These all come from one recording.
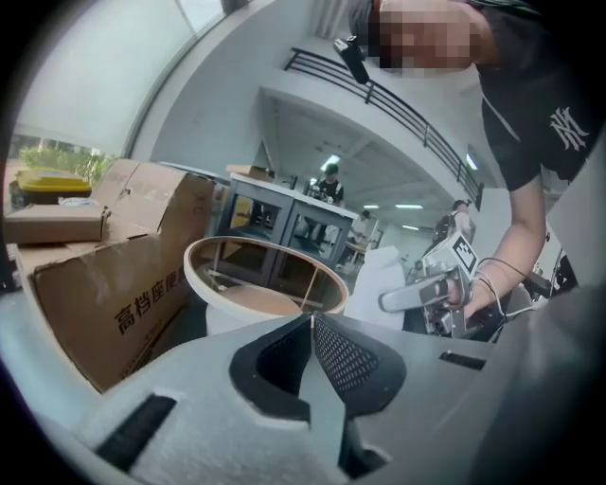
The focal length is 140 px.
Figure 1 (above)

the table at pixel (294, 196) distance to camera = 32.0 inches
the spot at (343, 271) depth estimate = 138.3 inches
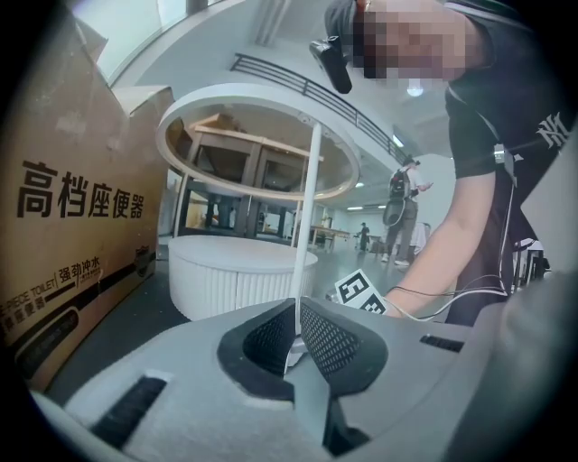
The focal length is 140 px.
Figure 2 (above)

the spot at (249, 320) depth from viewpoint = 2.8 inches
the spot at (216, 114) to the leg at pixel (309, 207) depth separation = 15.2 inches
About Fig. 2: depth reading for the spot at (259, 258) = 11.6 inches
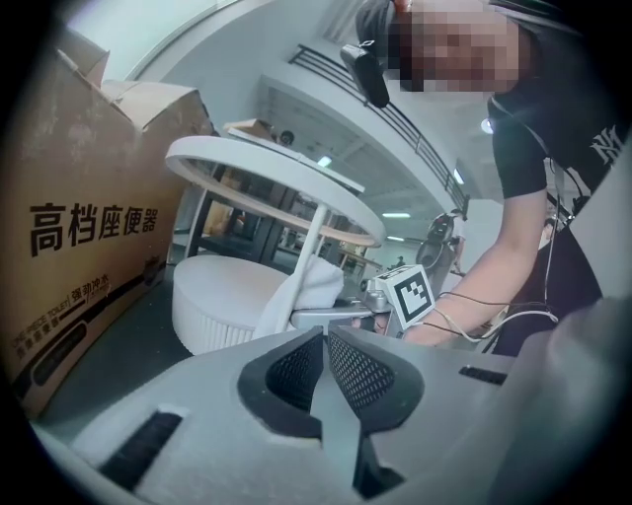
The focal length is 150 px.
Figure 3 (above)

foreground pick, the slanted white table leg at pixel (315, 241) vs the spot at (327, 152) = the slanted white table leg at pixel (315, 241)
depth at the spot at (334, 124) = 93.2 inches
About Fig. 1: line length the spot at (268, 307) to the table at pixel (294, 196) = 24.5 inches
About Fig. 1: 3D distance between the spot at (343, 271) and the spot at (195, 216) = 133.3 inches
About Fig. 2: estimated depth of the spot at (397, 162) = 131.1 inches
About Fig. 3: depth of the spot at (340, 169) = 152.6 inches
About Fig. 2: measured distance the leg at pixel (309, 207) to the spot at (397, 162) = 193.8 inches
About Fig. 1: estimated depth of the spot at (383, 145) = 83.1 inches
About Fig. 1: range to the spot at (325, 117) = 89.8 inches
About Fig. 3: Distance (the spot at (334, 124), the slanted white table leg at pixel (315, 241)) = 132.1 inches
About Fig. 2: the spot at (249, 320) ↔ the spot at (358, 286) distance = 7.4 inches
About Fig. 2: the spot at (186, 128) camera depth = 21.5 inches
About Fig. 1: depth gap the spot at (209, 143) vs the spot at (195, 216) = 26.4 inches
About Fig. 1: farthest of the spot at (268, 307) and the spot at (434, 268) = the spot at (268, 307)
